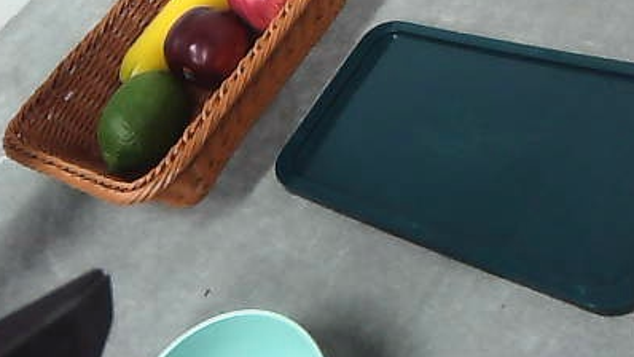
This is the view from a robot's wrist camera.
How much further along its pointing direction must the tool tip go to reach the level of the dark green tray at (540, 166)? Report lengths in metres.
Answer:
In the gripper's forward direction, the gap from the tips to the dark green tray at (540, 166) measures 0.293 m.
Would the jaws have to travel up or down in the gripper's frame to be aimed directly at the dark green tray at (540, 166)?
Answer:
In gripper coordinates, pointing straight at the dark green tray at (540, 166) requires the gripper to move down.
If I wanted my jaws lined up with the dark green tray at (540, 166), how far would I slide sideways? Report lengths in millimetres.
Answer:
The TCP must translate sideways to align with the dark green tray at (540, 166), by 101 mm right.
